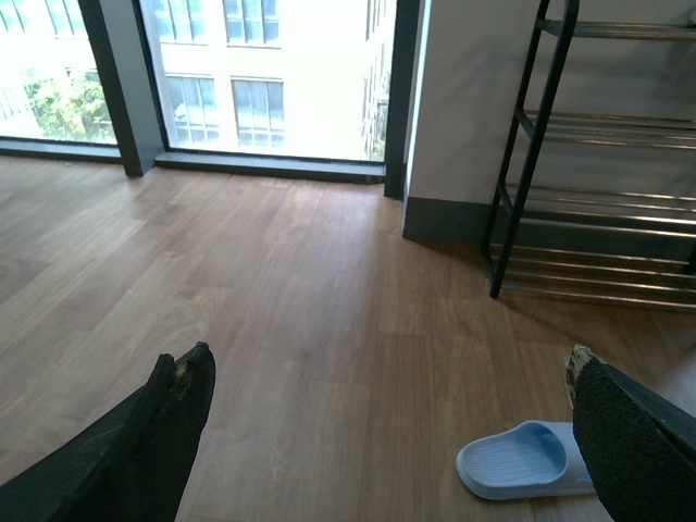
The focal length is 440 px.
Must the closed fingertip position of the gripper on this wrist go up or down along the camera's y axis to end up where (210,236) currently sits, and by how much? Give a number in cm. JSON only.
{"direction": "up", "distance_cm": 10.3}

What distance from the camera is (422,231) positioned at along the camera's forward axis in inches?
45.59

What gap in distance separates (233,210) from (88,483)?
129.4 cm

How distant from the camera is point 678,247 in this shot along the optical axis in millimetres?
1102

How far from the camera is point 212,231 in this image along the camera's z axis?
1181mm

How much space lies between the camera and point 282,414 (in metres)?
0.683

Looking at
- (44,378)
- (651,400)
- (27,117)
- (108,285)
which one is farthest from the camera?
(27,117)

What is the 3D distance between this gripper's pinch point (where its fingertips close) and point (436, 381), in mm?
682

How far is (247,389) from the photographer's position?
722 millimetres

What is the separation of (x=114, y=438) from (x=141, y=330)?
0.856m

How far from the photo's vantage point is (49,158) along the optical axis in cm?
163.4

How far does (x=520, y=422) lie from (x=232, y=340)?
51.9 cm

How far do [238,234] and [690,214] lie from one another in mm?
1127

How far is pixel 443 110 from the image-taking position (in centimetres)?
98.7

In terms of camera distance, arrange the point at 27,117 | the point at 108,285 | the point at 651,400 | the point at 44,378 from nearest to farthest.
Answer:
the point at 651,400 → the point at 44,378 → the point at 108,285 → the point at 27,117

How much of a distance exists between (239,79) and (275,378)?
118.8cm

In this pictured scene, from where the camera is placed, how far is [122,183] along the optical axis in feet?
4.783

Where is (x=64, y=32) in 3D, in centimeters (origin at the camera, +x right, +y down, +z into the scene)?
(-101.6, -84.4, 154.5)

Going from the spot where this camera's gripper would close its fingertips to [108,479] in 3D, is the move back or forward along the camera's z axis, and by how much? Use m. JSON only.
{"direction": "back", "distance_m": 0.040}

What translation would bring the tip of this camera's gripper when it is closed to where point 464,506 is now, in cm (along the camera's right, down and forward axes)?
(14.7, 29.7, 47.3)

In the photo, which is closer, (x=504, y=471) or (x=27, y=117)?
(x=504, y=471)

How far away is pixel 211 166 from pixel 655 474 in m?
1.624

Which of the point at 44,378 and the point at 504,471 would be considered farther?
the point at 44,378

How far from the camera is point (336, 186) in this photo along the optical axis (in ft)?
4.871

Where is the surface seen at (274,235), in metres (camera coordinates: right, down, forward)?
(-0.197, -0.086, 1.173)

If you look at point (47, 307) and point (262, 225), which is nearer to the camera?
point (47, 307)

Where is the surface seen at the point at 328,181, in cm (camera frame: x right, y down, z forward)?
(-6.5, -30.1, 151.8)
